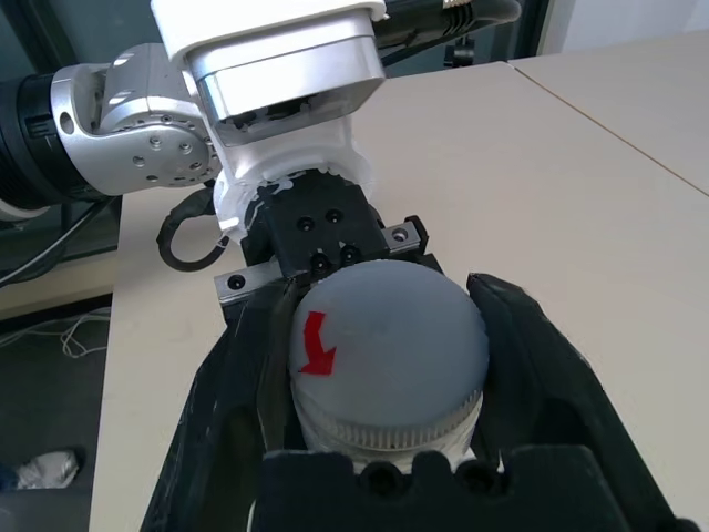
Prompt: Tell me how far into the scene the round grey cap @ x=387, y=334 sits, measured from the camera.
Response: 10.4 cm

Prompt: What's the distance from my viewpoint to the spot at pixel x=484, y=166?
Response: 54.8 cm

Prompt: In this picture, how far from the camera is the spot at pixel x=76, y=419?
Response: 109.5 cm

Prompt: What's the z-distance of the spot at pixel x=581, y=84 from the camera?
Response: 73.0 cm

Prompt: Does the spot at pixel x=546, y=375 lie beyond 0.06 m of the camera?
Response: Yes

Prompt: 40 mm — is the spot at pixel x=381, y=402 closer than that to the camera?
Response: No

